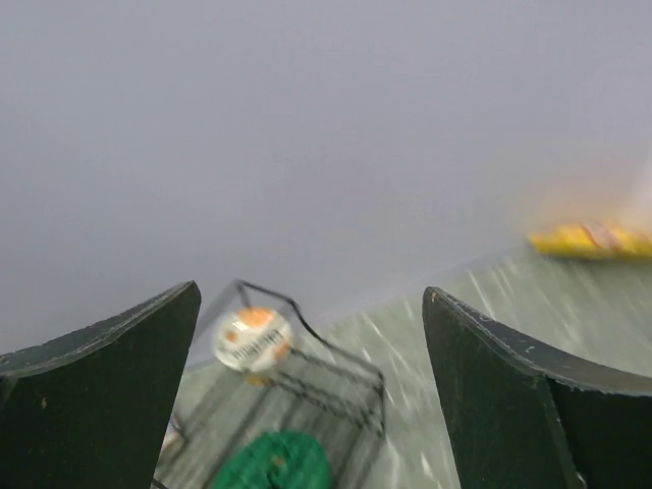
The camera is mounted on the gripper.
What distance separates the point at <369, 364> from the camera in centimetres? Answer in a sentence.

By my estimate, the point at <369, 364> is 67.5 cm from the camera.

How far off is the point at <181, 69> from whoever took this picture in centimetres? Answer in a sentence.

The distance between the lens and the point at <181, 69> is 42.4 cm.

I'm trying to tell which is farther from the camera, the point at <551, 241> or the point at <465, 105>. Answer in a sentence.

Of the point at <551, 241> and the point at <465, 105>, the more remote from the camera is the point at <551, 241>.

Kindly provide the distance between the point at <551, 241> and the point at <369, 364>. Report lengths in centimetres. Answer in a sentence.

The point at <551, 241> and the point at <369, 364> sit about 44.4 cm from each other.

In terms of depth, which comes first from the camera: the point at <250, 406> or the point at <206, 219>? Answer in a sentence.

Of the point at <206, 219> and the point at <250, 406>, the one nearer the lens is the point at <206, 219>.

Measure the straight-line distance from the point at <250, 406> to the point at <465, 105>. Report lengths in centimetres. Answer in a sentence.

The distance from the point at <250, 406> to the point at <465, 105> is 56.4 cm.

